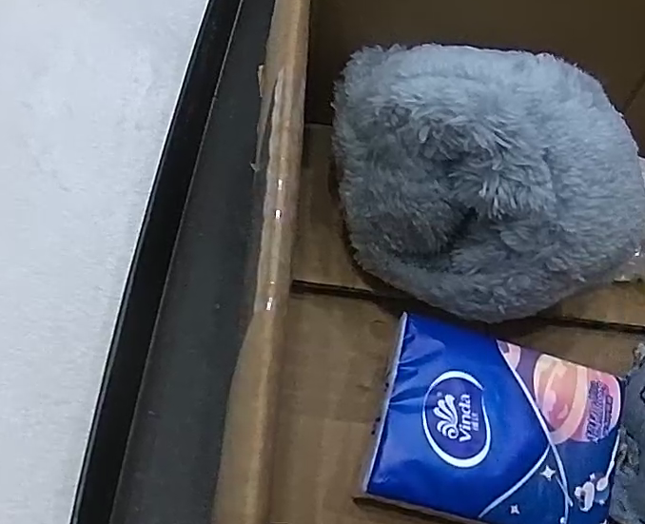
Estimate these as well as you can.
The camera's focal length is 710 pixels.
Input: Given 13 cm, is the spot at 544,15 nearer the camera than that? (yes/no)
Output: No.
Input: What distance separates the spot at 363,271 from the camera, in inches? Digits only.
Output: 8.6
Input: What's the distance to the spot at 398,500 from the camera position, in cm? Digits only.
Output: 16.7
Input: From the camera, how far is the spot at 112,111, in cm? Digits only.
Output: 25.5
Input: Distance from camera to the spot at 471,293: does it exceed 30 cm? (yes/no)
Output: No.
